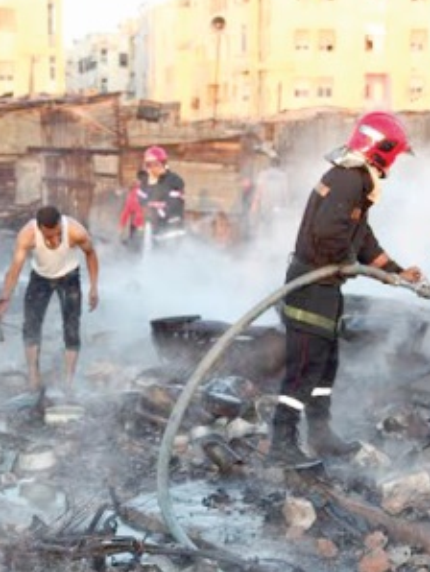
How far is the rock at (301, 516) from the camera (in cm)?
555.9
